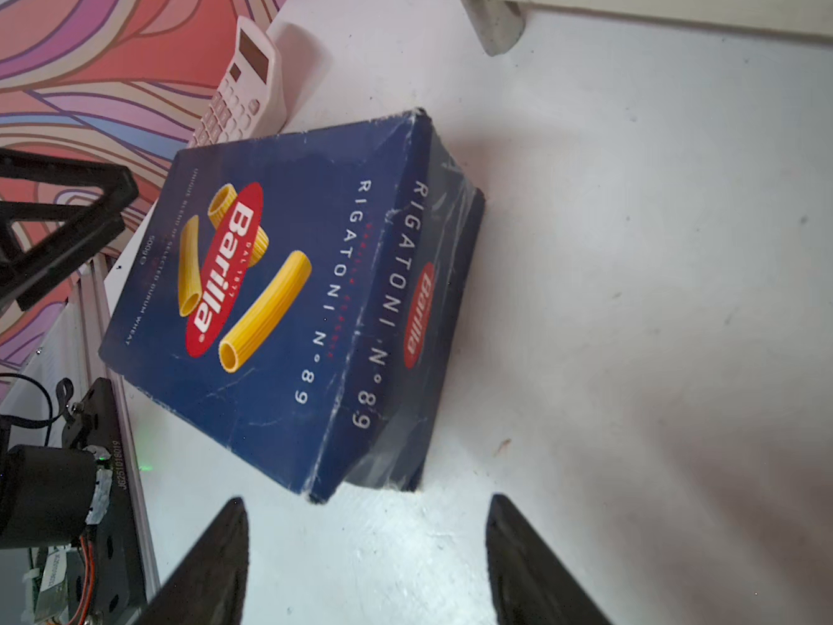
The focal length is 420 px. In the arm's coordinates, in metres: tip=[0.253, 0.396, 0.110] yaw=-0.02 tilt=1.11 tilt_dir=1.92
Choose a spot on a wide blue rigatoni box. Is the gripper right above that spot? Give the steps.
Wide blue rigatoni box: pixel (303, 296)
Going straight down, the gripper lands at: (498, 524)
Error right in the picture ≈ -0.046 m
Error up in the picture ≈ 0.078 m
Picture right, in the arm's axes = (cos(yaw), sin(yaw)) = (cos(-0.02), sin(-0.02)) = (1.000, -0.020)
Picture up, in the arm's axes = (-sin(yaw), cos(yaw)) = (0.020, 1.000)
Move = error right · picture right + error up · picture up = -0.046 · (1.000, -0.020) + 0.078 · (0.020, 1.000) = (-0.044, 0.079) m
New position = tip + move = (0.253, 0.396) + (-0.044, 0.079) = (0.209, 0.475) m
Distance to move = √((-0.044)² + 0.079²) = 0.090 m
Lined up (within 0.02 m)? 0.090 ≥ 0.02, so no
